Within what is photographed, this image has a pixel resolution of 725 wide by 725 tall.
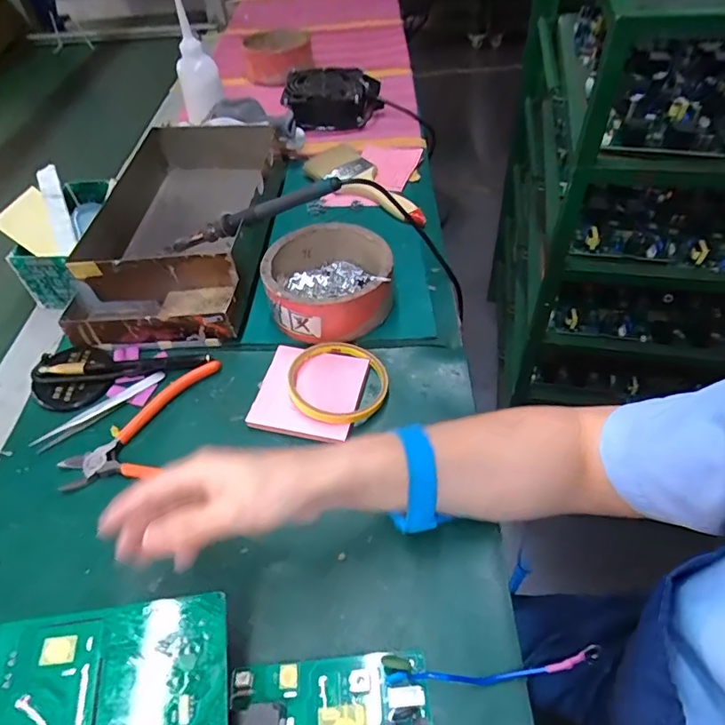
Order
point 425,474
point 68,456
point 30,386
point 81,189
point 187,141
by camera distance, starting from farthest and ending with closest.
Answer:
point 187,141
point 81,189
point 30,386
point 68,456
point 425,474

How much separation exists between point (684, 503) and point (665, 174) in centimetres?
42.9

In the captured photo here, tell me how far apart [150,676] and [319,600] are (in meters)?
0.108

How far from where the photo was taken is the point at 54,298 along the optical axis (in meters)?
0.510

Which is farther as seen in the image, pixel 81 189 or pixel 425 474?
pixel 81 189

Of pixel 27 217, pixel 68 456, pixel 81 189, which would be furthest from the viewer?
pixel 81 189

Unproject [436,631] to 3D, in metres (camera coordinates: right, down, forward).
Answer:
(0.046, 0.166, 0.310)

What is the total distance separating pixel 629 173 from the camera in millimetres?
556

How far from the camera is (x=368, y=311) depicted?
447mm

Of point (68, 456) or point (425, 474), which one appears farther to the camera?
point (68, 456)

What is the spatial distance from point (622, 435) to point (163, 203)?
0.560 m

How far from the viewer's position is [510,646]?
300 millimetres

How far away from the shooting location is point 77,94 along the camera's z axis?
43.19 inches

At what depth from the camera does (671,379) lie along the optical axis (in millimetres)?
864

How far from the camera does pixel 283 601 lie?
326 mm

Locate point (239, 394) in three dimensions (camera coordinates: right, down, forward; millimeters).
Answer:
(-109, 28, 443)

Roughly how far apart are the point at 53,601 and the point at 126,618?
0.347ft

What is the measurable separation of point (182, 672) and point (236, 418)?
0.204m

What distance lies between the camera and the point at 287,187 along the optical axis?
2.207 feet

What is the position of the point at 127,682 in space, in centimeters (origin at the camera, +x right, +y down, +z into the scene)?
(-11.7, 15.9, 25.0)

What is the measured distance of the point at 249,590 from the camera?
0.329 metres

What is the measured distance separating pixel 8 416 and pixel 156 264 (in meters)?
0.181

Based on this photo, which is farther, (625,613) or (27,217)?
(27,217)
